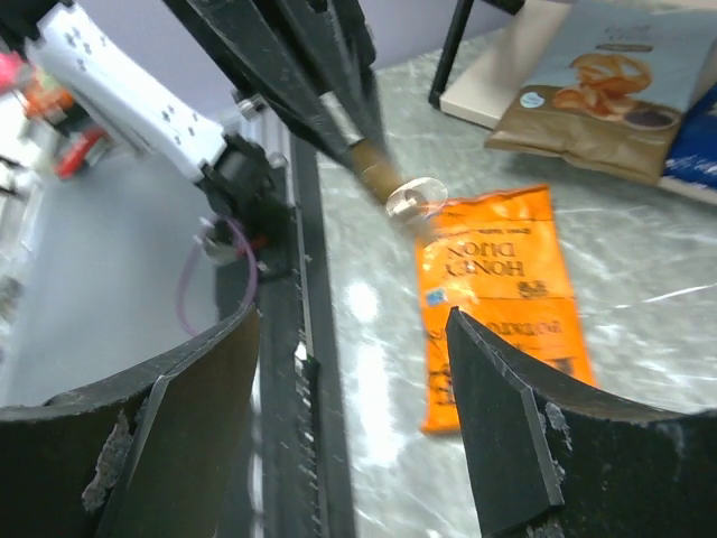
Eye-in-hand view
Query: The spot at [663, 305] is how far from the camera?
Result: 0.440 m
Query: Under 0.37 m from the camera, the spot at [320, 18]? Return a boolean.
Result: true
Query: Which is farther from the spot the photo was taken from, the spot at [700, 163] or the spot at [226, 270]?
Result: the spot at [226, 270]
